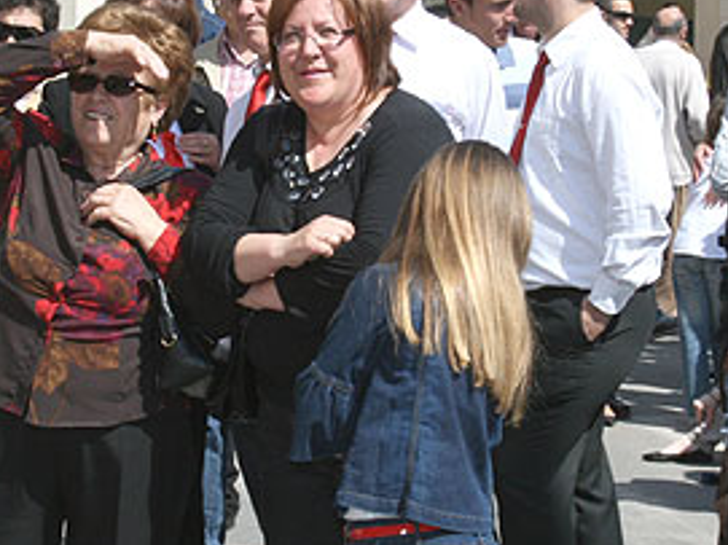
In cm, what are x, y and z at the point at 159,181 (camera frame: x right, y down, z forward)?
(-51, -23, 543)

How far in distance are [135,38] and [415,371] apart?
1.28 metres

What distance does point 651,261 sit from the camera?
609 centimetres

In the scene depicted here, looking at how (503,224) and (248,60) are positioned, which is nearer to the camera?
(503,224)

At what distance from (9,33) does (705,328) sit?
380 centimetres

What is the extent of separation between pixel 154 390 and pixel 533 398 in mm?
1237

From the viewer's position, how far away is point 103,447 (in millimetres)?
5230

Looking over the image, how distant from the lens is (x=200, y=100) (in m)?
6.62

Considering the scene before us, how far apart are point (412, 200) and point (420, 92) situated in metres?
1.90

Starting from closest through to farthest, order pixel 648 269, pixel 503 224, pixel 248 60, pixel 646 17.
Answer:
pixel 503 224 < pixel 648 269 < pixel 248 60 < pixel 646 17

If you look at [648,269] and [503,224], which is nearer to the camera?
[503,224]

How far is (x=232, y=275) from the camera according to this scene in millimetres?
5041

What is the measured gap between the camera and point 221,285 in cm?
506

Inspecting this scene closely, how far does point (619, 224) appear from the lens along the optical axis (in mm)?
6022

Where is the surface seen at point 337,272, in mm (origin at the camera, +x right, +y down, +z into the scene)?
(-61, 0, 4961)

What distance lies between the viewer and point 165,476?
17.6 ft

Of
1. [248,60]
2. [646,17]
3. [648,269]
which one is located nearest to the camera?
[648,269]

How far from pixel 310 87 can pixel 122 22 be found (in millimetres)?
634

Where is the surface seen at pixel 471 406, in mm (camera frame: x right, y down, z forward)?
(227, 284, 4647)

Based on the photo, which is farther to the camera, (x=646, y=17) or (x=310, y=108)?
(x=646, y=17)

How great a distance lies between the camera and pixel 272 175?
5183mm

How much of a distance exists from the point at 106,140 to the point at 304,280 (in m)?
0.69

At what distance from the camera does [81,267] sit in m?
5.27
